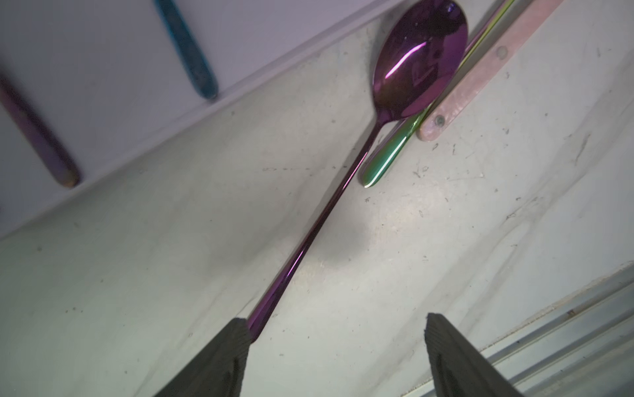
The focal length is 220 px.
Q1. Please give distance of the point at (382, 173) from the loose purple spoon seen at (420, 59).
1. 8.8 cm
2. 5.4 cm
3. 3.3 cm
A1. 2

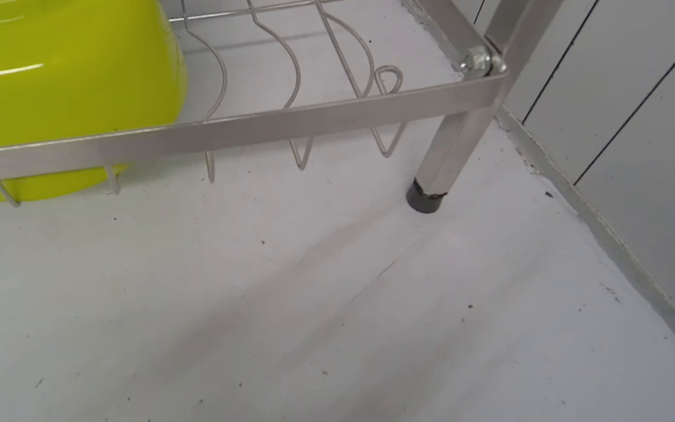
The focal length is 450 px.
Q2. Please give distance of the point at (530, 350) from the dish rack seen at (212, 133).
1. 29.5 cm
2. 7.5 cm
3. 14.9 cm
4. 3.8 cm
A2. 3

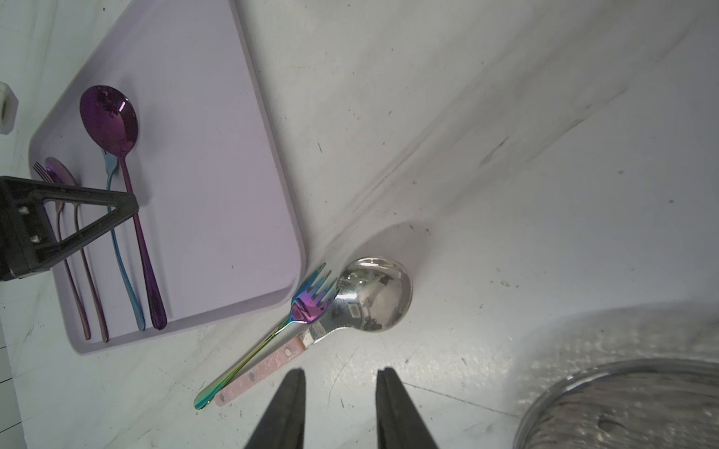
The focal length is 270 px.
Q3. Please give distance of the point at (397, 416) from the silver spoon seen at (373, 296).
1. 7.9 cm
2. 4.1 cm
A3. 1

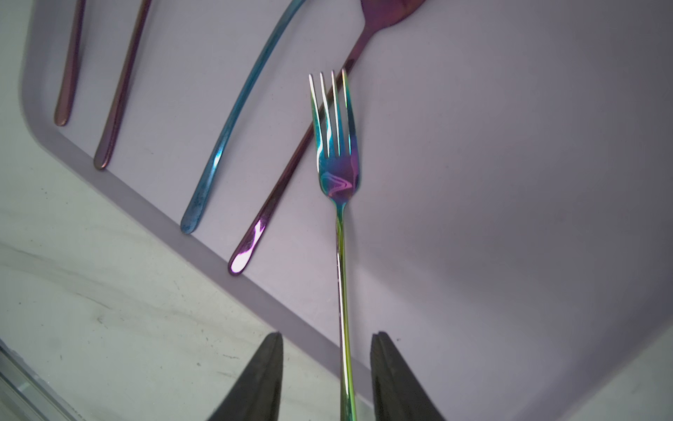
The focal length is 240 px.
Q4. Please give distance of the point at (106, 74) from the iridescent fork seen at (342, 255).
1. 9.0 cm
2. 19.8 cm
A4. 2

